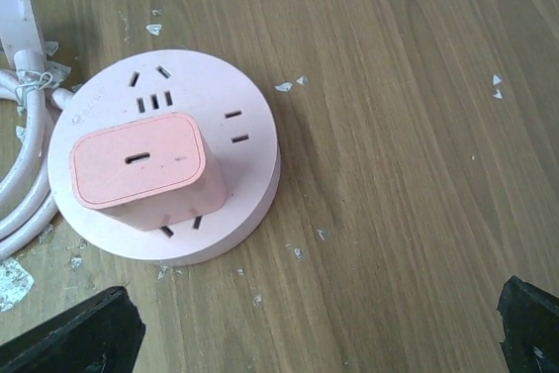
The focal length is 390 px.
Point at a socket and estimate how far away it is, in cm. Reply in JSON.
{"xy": [152, 85], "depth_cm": 18.0}
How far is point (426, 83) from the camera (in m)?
0.222
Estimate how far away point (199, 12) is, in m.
0.228
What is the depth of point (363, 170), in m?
0.205
